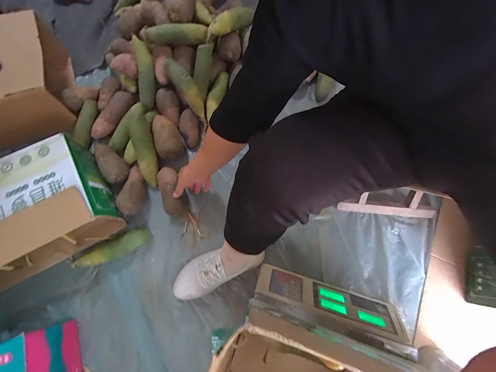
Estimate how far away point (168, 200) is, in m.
0.61
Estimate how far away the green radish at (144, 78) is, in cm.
71.3
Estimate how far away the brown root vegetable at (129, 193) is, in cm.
64.8
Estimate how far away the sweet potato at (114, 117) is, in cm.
73.0
